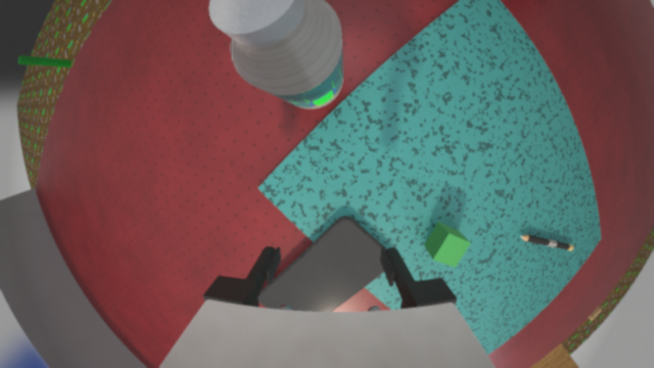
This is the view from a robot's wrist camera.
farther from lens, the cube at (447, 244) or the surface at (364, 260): The surface at (364, 260)
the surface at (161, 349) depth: 0.30 metres
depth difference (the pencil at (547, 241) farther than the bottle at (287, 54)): 0.11 metres
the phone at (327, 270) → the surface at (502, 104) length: 0.23 metres
